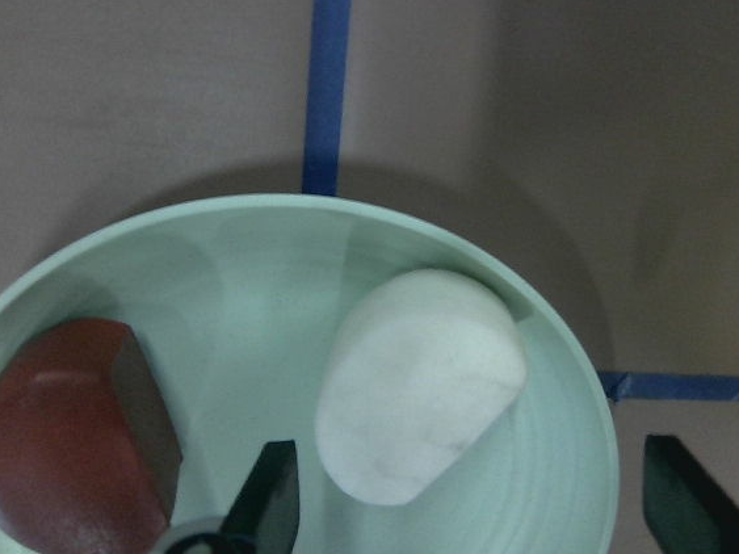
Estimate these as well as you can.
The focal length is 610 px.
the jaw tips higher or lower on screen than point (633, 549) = Higher.
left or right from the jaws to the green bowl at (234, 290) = Left.
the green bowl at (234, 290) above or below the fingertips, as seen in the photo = Above.
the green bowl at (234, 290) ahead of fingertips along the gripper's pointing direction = 1.8 cm.
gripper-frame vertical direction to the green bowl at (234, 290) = Up.
